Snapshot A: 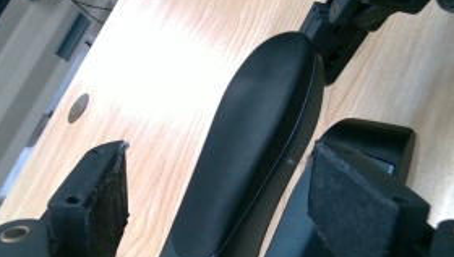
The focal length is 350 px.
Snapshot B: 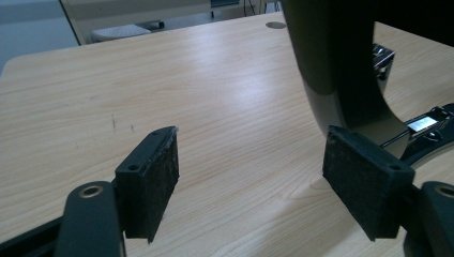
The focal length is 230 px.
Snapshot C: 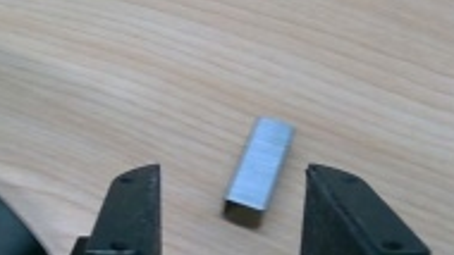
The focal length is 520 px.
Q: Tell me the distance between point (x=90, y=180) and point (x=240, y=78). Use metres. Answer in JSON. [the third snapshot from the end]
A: {"result_m": 0.082}
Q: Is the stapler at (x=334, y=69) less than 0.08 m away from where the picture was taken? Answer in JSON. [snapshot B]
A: {"result": false}
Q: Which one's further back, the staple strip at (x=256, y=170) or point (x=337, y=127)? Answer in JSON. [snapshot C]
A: {"result": "point (x=337, y=127)"}
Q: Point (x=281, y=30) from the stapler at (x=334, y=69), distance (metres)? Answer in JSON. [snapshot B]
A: {"result_m": 0.483}
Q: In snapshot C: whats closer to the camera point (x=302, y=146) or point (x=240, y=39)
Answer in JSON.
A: {"result": "point (x=302, y=146)"}
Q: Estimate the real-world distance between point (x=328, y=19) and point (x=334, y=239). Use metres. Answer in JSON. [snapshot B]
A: {"result_m": 0.179}
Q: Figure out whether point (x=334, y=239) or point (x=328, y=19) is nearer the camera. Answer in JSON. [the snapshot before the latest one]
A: {"result": "point (x=328, y=19)"}
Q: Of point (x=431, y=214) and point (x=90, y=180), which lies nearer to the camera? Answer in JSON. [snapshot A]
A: {"result": "point (x=90, y=180)"}
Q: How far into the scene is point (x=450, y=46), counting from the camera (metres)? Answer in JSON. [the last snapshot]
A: {"result_m": 0.217}
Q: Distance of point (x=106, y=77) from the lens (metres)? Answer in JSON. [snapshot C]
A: {"result_m": 0.193}
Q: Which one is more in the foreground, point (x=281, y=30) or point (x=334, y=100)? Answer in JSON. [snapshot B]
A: {"result": "point (x=334, y=100)"}
